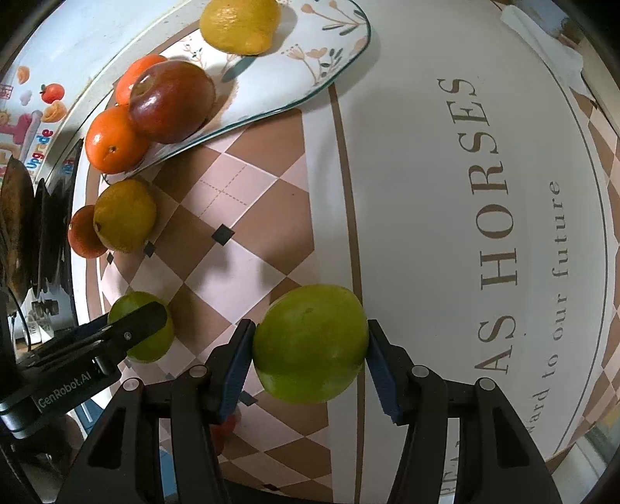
1. What is the depth value of point (x=183, y=214) (millimetres)?
162 millimeters
2. Quick one: depth of point (x=333, y=305) (millimetres)?
92 millimeters
3. Tell me the distance from the camera to point (x=247, y=228). Measure in millimetres.
148 millimeters
4. Distance from point (x=365, y=255) to point (x=287, y=248) (millimetres)?
46 millimeters
